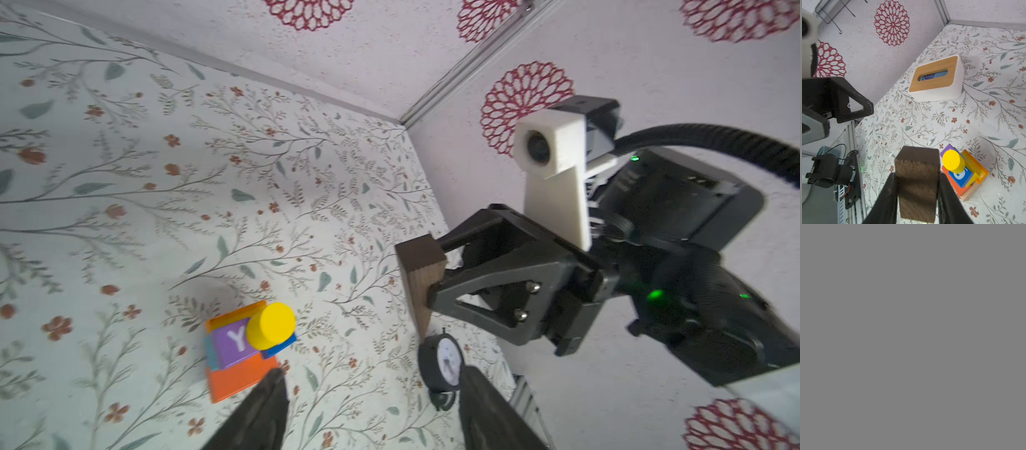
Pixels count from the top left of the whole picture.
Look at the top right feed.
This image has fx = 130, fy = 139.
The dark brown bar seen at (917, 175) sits 1.9 cm from the gripper's fingertips.
